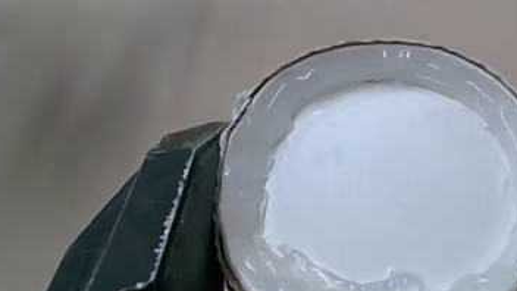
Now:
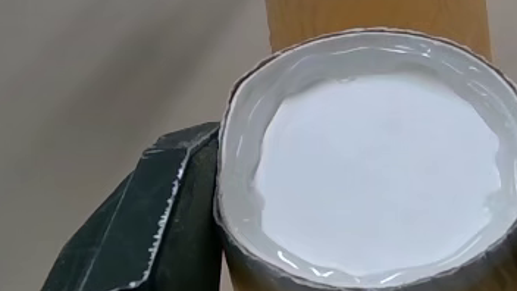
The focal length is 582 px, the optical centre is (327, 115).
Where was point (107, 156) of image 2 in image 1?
[44, 184]
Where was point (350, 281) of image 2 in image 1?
moved
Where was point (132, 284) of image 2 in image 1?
on the gripper
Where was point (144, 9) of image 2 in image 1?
[22, 61]
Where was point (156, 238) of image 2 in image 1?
on the gripper
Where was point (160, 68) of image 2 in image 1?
[63, 106]
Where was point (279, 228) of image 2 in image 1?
moved
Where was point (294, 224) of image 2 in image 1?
moved
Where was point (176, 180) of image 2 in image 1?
on the gripper
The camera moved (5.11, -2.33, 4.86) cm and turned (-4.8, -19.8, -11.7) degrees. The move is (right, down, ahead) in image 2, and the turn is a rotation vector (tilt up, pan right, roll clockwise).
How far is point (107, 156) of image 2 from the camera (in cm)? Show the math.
Same point in image 1: (44, 184)
Lens distortion: small
Corrected for the turn = (44, 184) rotated by (4.8, 19.8, 11.7) degrees = (261, 97)
Parallax in x = 261 - 107 = 154 px
Pixels from centre = 261 - 327 = -66 px
Depth = (focal length * move right - pixels from centre * move ahead) / parallax = (582 * 5.11 - (-66) * 4.86) / 154 = (2974.02 - (-320.76)) / 154 = 3294.78 / 154 = 21.4 cm
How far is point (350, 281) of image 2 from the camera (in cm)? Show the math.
Same point in image 1: it moved, so can't triangulate
Depth by eye ≈ 7.4 cm
